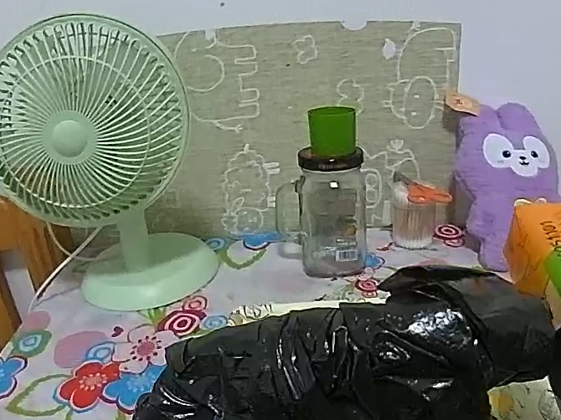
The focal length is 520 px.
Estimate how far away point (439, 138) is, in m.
0.661
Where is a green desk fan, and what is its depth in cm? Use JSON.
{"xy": [80, 105], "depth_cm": 40.0}
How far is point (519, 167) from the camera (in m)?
0.571
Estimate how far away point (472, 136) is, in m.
0.604
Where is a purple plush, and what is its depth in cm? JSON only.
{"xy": [504, 155], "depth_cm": 57.9}
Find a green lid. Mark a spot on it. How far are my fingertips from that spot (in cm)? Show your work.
Where the fingertips would meet: at (310, 415), depth ≈ 13.1 cm
Green lid: at (331, 125), depth ≈ 51.9 cm
Ahead = object depth − fingertip depth = 51.9 − 13.1 = 38.8 cm
Right of the fingertips ≈ 2.1 cm
Down from the fingertips ≈ -19.8 cm
Straight-line distance = √(ahead² + right² + down²) = √(38.8² + 2.1² + (-19.8)²) = 43.6 cm
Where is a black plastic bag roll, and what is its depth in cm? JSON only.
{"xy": [322, 400], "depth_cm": 9.8}
